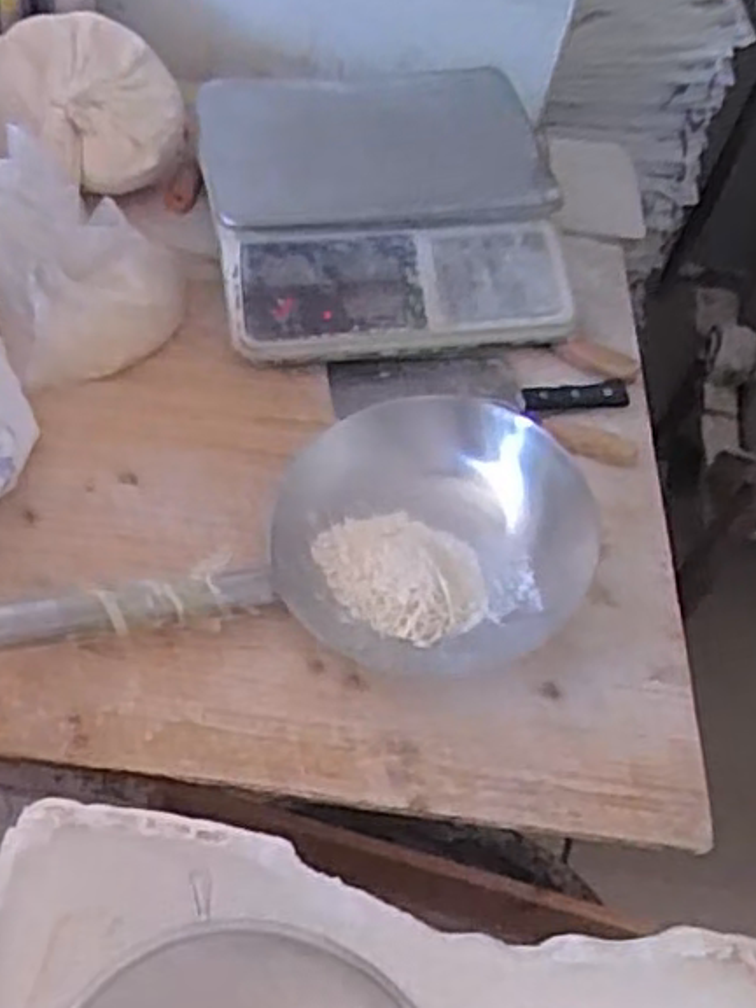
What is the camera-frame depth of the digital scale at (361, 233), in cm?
102.7
